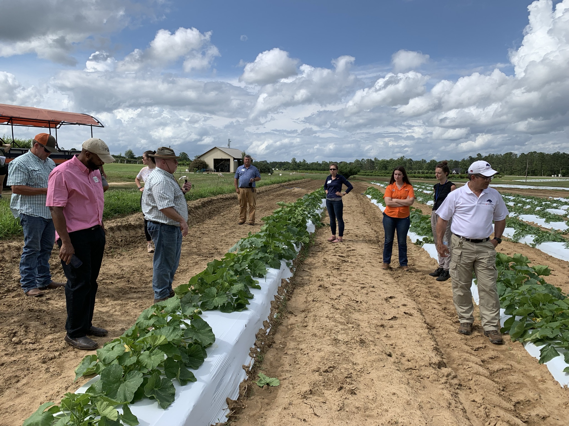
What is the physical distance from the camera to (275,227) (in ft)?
20.0

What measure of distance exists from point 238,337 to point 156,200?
1681mm

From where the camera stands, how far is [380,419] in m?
2.45

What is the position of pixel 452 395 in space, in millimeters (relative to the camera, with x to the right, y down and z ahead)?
(1302, 1422, 2760)

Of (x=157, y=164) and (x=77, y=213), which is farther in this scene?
(x=157, y=164)

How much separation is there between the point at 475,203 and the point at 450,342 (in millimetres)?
1482

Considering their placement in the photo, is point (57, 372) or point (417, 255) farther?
point (417, 255)

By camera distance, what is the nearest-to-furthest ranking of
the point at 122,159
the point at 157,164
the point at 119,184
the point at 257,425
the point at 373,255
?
the point at 257,425 → the point at 157,164 → the point at 373,255 → the point at 119,184 → the point at 122,159

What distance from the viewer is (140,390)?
217 centimetres

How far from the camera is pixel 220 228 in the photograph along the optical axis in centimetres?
938

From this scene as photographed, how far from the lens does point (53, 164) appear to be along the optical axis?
174 inches

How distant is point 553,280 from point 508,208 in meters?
9.74

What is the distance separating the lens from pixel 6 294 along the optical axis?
4.43 meters

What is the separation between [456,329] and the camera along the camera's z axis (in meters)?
4.01

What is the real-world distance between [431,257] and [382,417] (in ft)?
16.1

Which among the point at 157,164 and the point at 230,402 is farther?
the point at 157,164

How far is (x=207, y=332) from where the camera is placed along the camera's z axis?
2686mm

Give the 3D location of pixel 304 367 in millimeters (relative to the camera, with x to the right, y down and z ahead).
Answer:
(176, 1345, 3098)

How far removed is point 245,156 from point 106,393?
727 centimetres

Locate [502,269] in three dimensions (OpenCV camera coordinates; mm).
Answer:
(2769, 714, 4512)

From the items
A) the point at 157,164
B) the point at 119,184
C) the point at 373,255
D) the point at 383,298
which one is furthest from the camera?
the point at 119,184

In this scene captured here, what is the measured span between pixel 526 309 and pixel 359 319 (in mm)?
1666

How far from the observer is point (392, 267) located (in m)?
6.29
